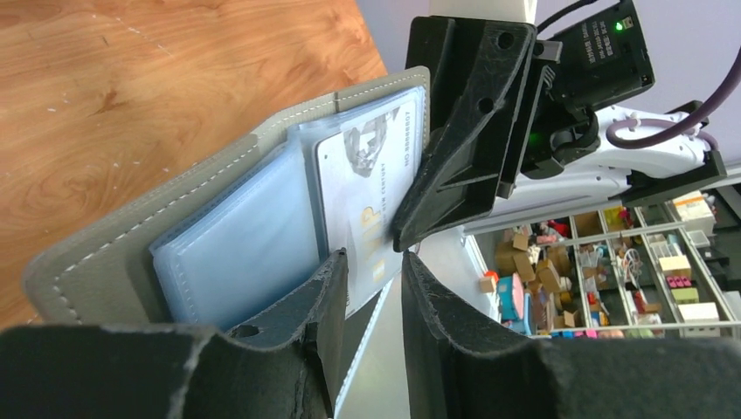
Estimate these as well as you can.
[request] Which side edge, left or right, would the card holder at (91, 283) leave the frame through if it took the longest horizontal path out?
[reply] right
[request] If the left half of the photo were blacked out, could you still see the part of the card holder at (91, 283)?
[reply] no
